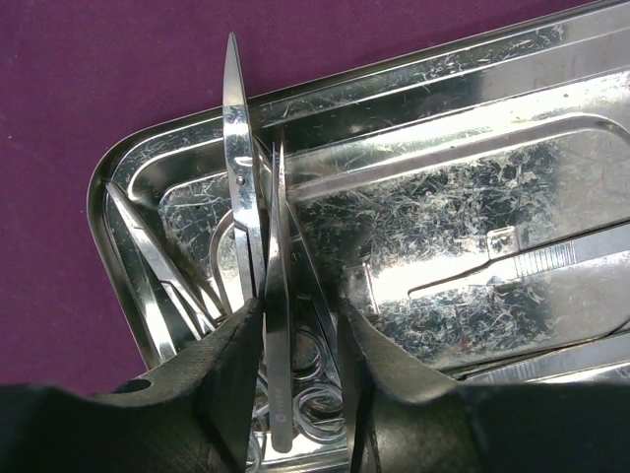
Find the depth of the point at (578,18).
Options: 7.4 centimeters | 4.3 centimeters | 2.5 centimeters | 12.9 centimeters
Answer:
12.9 centimeters
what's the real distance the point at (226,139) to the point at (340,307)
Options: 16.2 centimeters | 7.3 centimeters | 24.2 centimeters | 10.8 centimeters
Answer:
7.3 centimeters
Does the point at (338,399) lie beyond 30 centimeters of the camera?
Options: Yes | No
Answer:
No
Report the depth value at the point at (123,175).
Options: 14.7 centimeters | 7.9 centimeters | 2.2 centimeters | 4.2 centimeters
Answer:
14.7 centimeters
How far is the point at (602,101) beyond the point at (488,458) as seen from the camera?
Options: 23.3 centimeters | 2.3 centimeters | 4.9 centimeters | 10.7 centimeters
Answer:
10.7 centimeters
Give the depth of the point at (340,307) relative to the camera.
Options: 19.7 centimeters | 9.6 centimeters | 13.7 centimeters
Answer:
13.7 centimeters
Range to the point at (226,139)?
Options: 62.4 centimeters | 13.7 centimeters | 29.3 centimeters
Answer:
13.7 centimeters
